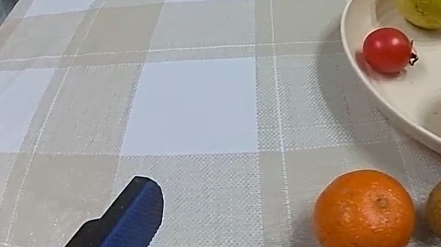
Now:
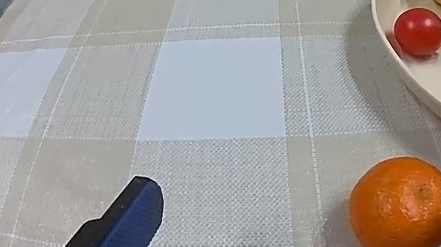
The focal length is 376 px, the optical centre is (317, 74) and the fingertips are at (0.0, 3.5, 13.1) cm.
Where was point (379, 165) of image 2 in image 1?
[341, 178]
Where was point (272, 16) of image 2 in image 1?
[249, 37]
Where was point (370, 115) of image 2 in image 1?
[338, 130]
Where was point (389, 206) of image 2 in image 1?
[348, 215]
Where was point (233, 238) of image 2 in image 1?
[208, 246]
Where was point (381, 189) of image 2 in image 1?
[340, 199]
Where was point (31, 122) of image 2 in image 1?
[22, 138]
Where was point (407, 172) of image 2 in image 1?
[366, 183]
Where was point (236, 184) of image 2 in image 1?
[212, 196]
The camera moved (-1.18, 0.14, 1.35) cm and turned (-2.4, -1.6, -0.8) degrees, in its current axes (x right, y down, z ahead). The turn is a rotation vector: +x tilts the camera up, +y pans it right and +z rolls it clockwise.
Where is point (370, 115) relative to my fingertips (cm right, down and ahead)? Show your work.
Same point in image 1: (338, 130)
Lens distortion: small
Without the rotation = (338, 130) rotated by (2.4, 1.6, 0.8) degrees = (348, 114)
Shift in x = 348 - 370 = -22 px
Pixels from centre = 348 - 317 = 31 px
Depth = (focal length * move right - pixels from centre * move ahead) / shift = (376 * (-1.18) - 31 * 1.35) / (-22) = (-443.68 - 41.85) / (-22) = -485.53 / (-22) = 22.1 cm
Right of the camera = (x - centre x) * depth / focal length = (370 - 317) * 22.1 / 376 = 3.1 cm
Down from the camera = (y - centre y) * depth / focal length = (115 - 74) * 22.1 / 376 = 2.4 cm
From the fingertips = (right, down, depth) - fingertips = (3.1, 2.4, 22.1) - (0.0, 3.5, 13.1) = (3.1, -1.1, 9.0) cm
Would closing now pinch that exact spot? no
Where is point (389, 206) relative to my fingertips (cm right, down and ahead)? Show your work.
Same point in image 1: (348, 215)
Lens distortion: too large to triangulate
Depth ~ 14.2 cm
Right of the camera ~ 2.9 cm
Down from the camera ~ 5.3 cm
From the fingertips = (right, down, depth) - fingertips = (2.9, 5.3, 14.2) - (0.0, 3.5, 13.1) = (2.9, 1.8, 1.1) cm
Would closing now pinch that exact spot? no
